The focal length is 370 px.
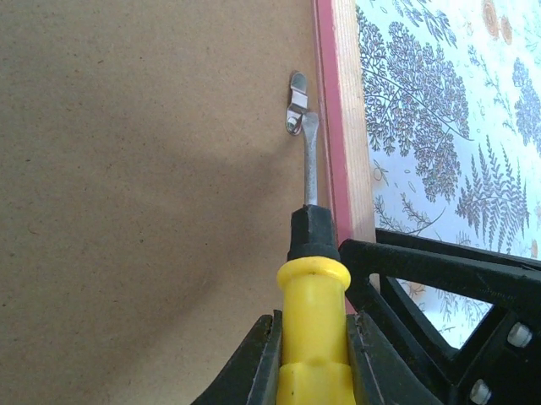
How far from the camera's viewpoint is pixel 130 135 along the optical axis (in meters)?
0.10

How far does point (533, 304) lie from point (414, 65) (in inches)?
6.48

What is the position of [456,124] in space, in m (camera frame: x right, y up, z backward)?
(0.130, 0.055, -0.244)

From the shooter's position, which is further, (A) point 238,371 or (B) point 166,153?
(B) point 166,153

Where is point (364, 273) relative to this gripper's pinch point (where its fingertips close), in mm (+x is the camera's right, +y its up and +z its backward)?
(23, 8, -35)

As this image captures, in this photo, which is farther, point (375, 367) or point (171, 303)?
point (171, 303)

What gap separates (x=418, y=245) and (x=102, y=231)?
11.2cm

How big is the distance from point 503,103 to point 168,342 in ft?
1.10

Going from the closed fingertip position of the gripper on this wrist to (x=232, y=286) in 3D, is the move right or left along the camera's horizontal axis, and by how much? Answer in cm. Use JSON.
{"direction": "left", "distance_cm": 2.3}

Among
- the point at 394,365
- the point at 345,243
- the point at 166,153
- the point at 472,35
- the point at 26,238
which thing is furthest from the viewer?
the point at 472,35

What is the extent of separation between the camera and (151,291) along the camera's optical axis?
0.10m

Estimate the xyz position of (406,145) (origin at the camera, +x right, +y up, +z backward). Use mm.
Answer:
(78, 33, -202)

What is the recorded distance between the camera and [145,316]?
0.333 feet

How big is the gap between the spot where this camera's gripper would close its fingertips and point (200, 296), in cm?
3.6

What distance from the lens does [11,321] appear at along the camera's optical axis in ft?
0.28

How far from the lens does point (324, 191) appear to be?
0.469ft

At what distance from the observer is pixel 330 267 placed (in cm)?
8.8

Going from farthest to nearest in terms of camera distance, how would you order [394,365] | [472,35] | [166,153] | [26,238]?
[472,35] → [166,153] → [26,238] → [394,365]

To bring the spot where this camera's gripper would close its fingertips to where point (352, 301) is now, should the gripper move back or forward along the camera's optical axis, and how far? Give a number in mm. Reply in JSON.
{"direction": "forward", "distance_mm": 38}

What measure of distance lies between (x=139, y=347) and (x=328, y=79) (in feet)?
0.38

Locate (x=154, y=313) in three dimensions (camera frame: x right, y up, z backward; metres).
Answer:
(-0.031, -0.030, -0.103)

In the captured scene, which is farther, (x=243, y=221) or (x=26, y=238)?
(x=243, y=221)

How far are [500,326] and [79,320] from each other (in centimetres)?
11.6

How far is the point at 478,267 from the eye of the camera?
10.6 centimetres

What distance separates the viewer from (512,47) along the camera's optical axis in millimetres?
330

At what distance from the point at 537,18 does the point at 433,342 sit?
0.45 m

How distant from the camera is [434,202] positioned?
0.713ft
